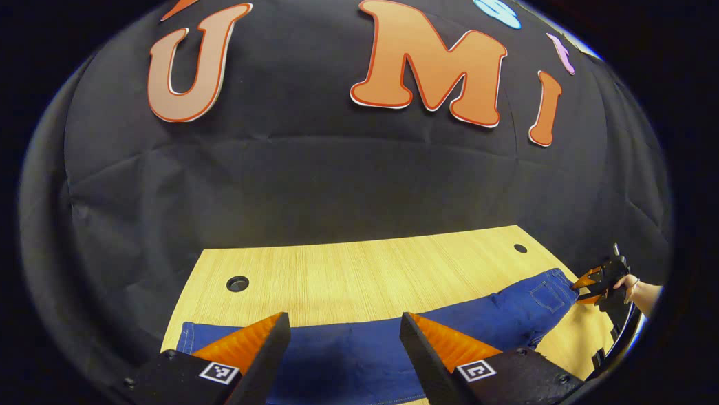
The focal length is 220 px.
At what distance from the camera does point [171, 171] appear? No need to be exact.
Close to 36 cm.
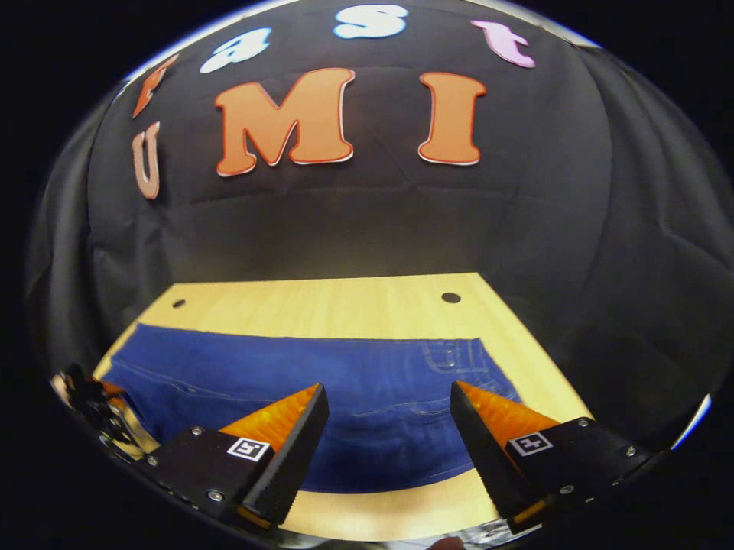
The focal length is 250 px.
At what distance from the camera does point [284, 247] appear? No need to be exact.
Close to 61 cm.
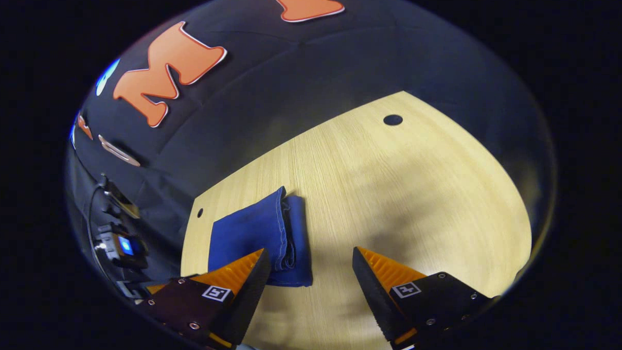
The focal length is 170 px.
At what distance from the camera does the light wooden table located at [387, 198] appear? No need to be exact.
Close to 23 cm.
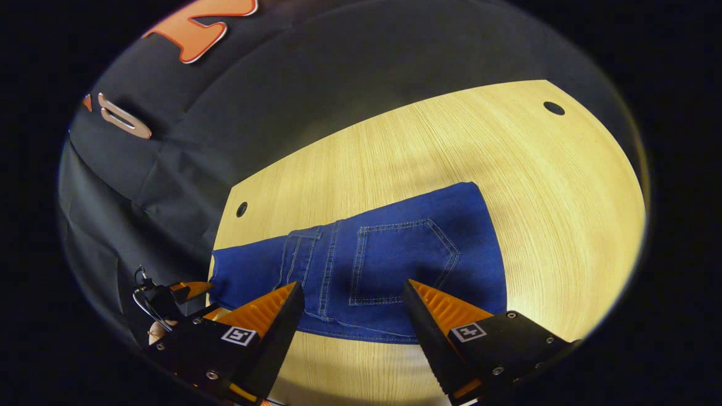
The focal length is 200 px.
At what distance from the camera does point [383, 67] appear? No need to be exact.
Close to 28 cm.
